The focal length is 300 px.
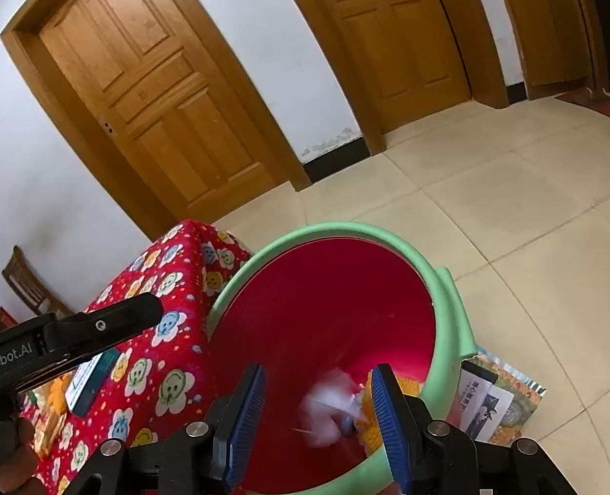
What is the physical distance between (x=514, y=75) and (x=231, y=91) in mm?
1652

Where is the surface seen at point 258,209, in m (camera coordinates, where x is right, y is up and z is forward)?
(-0.265, 0.221, 1.705)

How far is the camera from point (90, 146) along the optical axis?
1300 mm

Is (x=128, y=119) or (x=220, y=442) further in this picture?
(x=128, y=119)

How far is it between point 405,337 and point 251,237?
125.9 cm

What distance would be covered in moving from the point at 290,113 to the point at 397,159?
0.571 metres

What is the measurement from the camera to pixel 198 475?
55 mm

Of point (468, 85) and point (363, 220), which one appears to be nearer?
point (363, 220)

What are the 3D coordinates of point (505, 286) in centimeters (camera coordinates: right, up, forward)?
(53.9, -8.8, 68.6)

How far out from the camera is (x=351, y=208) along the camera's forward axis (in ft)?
4.228

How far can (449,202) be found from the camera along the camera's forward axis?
1.035 m

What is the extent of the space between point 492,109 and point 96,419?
206.7 cm

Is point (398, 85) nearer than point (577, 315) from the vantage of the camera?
No

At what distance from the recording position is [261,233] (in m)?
1.496

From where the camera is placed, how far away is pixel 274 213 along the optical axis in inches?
61.79

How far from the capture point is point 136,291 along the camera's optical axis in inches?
13.80

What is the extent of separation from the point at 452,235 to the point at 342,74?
94.0cm

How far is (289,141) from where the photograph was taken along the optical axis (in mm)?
1475

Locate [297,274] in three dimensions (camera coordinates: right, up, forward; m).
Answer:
(-0.007, -0.028, 0.313)

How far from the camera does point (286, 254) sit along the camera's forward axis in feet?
1.000

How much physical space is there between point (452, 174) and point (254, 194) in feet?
3.708

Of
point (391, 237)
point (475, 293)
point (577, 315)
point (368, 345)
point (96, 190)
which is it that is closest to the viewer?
point (391, 237)

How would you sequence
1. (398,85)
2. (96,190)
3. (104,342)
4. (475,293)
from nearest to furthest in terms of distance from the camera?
(104,342) < (475,293) < (96,190) < (398,85)
